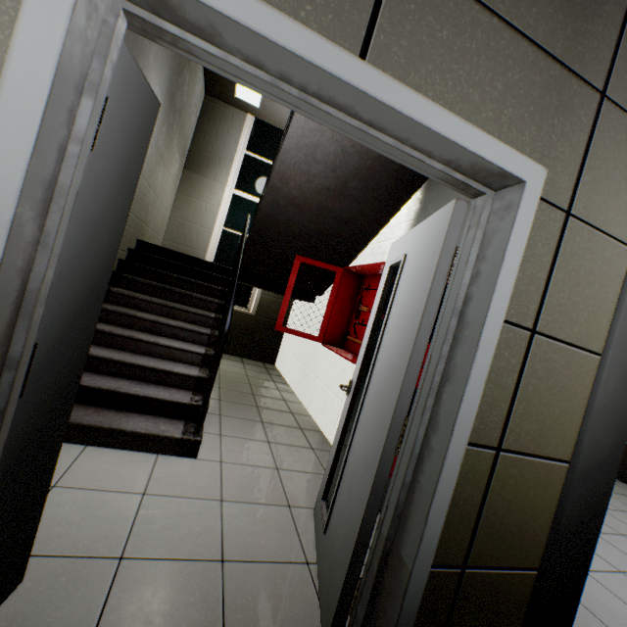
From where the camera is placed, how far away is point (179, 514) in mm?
1940

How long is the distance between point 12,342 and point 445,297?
148cm

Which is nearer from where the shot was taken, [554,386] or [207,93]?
[554,386]

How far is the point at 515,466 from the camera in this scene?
1.31m

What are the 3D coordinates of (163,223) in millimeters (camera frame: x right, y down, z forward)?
(-2904, -1731, 6055)

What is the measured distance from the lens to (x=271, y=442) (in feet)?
10.8

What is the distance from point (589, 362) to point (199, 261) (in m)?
4.82

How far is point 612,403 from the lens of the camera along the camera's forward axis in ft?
4.63

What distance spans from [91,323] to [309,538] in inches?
73.1

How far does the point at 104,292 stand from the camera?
4.24 feet

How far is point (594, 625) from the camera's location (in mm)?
2025

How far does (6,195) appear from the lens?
704 millimetres

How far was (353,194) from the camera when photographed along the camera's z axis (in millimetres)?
3547

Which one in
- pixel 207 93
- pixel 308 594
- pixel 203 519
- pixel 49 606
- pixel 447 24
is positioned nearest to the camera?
pixel 447 24

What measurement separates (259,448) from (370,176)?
3011 millimetres

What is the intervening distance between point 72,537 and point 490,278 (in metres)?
2.30

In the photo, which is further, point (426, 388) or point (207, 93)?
point (207, 93)

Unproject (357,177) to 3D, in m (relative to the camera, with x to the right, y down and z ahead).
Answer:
(0.47, -1.45, 3.35)

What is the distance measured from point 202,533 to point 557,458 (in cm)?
191

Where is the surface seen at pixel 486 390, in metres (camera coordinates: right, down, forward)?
(0.68, 0.30, 1.23)

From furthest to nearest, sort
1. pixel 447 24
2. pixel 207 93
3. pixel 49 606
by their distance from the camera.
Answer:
1. pixel 207 93
2. pixel 49 606
3. pixel 447 24

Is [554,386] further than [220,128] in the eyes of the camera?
No

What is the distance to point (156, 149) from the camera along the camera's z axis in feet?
14.3
